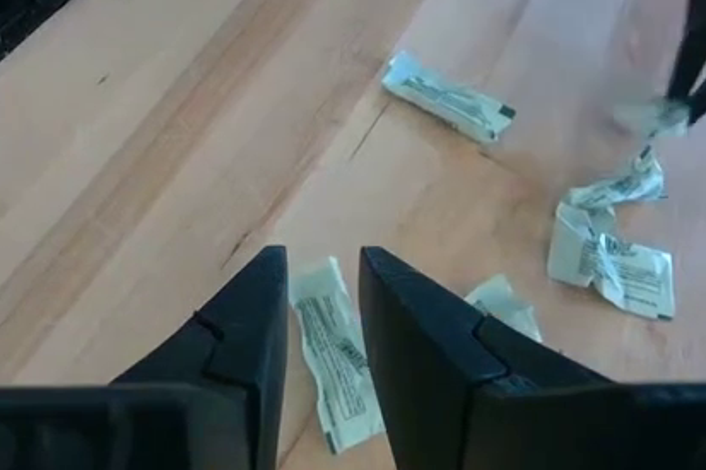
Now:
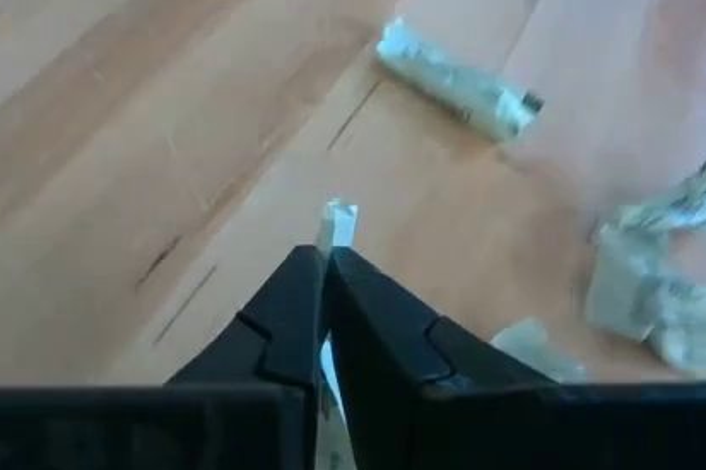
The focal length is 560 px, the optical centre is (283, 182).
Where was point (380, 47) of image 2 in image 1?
[386, 79]
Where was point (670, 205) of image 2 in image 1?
[613, 186]
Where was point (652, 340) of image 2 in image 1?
[594, 286]
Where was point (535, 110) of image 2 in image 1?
[510, 117]
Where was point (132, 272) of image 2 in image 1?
[218, 258]
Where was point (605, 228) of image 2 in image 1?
[561, 205]
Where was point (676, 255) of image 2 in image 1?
[625, 220]
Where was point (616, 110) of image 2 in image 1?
[583, 107]
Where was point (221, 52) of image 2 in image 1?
[267, 92]
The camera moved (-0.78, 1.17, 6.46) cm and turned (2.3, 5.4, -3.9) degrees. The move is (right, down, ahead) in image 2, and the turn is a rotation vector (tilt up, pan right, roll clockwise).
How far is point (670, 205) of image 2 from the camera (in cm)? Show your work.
In image 1: (613, 186)
Lens distortion: small
Corrected for the turn = (613, 186) rotated by (-2.3, -5.4, 3.9) degrees = (544, 227)
Shift in x = 544 − 670 = -126 px
Pixels from centre = 544 − 283 = 261 px
Depth = (focal length × move right − pixels from centre × move ahead) ÷ shift = (560 × (-0.78) − 261 × 6.46) ÷ (-126) = (-436.8 − 1686.06) ÷ (-126) = -2122.86 ÷ (-126) = 16.8 cm
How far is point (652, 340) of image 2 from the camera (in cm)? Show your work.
In image 1: (594, 286)
Lens distortion: small
Corrected for the turn = (594, 286) rotated by (-2.3, -5.4, 3.9) degrees = (522, 323)
Shift in x = 522 − 652 = -130 px
Pixels from centre = 522 − 283 = 239 px
Depth = (focal length × move right − pixels from centre × move ahead) ÷ shift = (560 × (-0.78) − 239 × 6.46) ÷ (-130) = (-436.8 − 1543.94) ÷ (-130) = -1980.74 ÷ (-130) = 15.2 cm
